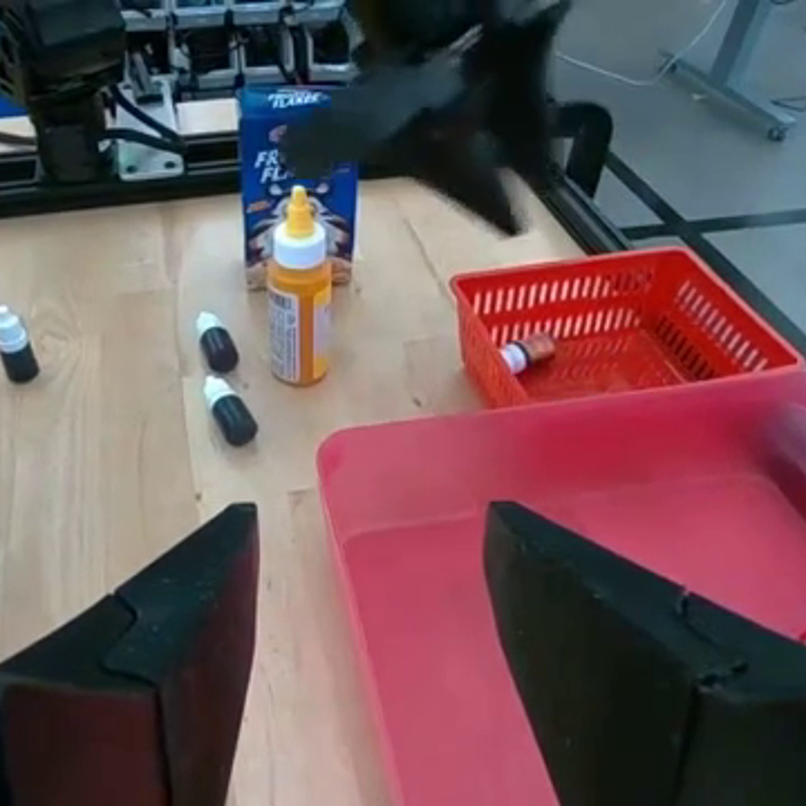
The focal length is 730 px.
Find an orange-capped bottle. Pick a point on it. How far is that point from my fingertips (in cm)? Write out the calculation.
Where the fingertips would meet: pixel (369, 530), depth ≈ 10.9 cm
Orange-capped bottle: pixel (298, 303), depth ≈ 38.9 cm
Forward = object depth − fingertip depth = 38.9 − 10.9 = 28.0 cm
Right of the fingertips ≈ -1.1 cm
Down from the fingertips ≈ -7.4 cm
Distance = √(forward² + right² + down²) = √(28.0² + (-1.1)² + (-7.4)²) = 29.0 cm
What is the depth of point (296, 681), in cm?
30.6
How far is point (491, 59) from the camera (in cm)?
31.6
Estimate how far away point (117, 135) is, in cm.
57.9
